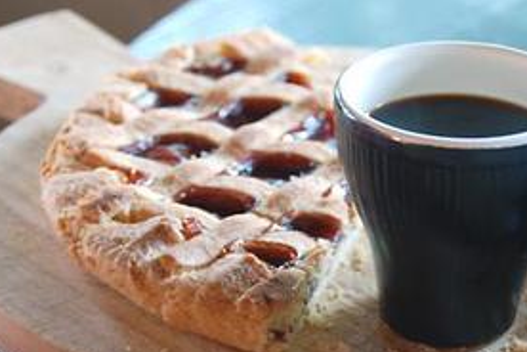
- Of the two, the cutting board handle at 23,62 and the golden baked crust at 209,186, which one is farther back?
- the cutting board handle
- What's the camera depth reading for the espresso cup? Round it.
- roughly 0.49 m
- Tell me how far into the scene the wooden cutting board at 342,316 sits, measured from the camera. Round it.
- roughly 0.54 m
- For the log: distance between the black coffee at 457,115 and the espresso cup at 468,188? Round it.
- roughly 0.05 m
